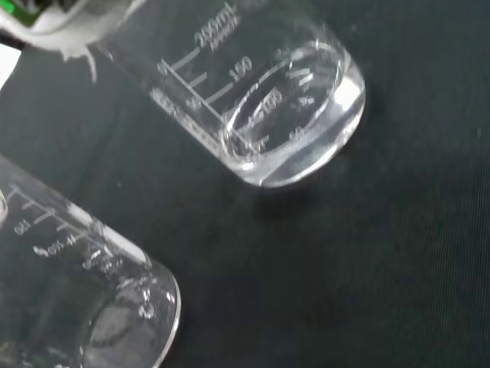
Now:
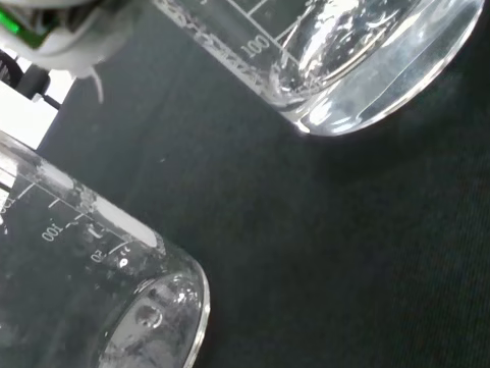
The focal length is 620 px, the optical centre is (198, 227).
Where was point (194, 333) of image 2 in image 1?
[171, 323]
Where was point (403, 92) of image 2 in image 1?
[313, 163]
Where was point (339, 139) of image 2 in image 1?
[269, 190]
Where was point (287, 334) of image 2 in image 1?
[241, 322]
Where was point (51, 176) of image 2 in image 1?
[76, 212]
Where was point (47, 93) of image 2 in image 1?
out of view
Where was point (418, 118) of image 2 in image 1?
[322, 183]
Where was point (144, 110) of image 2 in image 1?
[91, 135]
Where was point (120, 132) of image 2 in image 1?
[68, 151]
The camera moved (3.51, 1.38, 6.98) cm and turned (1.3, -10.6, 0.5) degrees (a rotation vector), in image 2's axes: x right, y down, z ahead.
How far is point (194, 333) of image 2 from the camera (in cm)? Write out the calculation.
Match in image 1: (171, 323)
Lens distortion: small
Without the rotation = (171, 323) rotated by (-1.3, 10.6, -0.5) degrees = (287, 338)
Disparity in x = 287 − 194 = 93 px
Pixels from centre = 287 − 198 = 89 px
Depth = (focal length × move right − pixels from centre × move ahead) ÷ disparity = (620 × 3.51 − 89 × 6.98) ÷ 93 = (2176.2 − 621.22) ÷ 93 = 1554.98 ÷ 93 = 16.7 cm
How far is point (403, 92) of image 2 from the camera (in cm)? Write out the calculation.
Match in image 1: (313, 163)
Lens distortion: small
Without the rotation = (313, 163) rotated by (-1.3, 10.6, -0.5) degrees = (436, 173)
Disparity in y = 173 − 92 = 81 px
Pixels from centre = 173 − 227 = -54 px
Depth = (focal length × move down − pixels from centre × move ahead) ÷ disparity = (620 × 1.38 − (-54) × 6.98) ÷ 81 = (855.6 − (-376.92)) ÷ 81 = 1232.52 ÷ 81 = 15.2 cm
